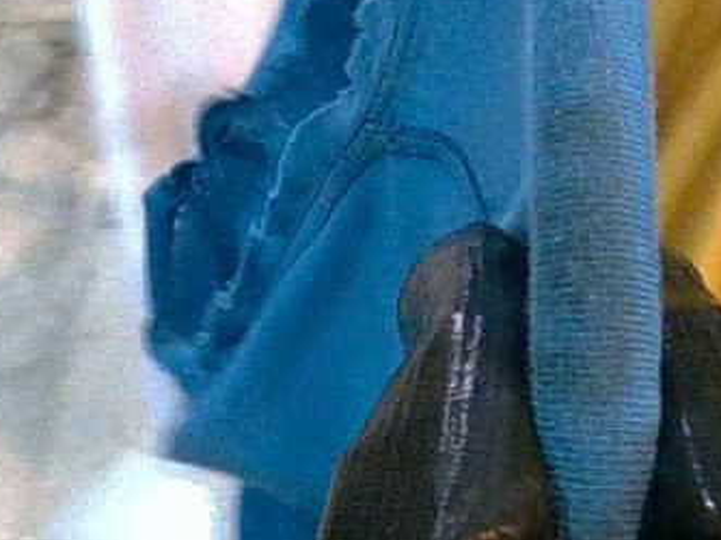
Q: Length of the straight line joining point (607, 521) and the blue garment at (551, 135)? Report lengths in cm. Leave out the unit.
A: 3.0
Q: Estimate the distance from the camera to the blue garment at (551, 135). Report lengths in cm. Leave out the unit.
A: 6.9
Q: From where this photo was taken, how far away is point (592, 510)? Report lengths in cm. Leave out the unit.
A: 6.3
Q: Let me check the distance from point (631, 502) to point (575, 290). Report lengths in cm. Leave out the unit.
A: 1.6
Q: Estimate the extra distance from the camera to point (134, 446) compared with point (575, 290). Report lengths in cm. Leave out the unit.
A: 84.0
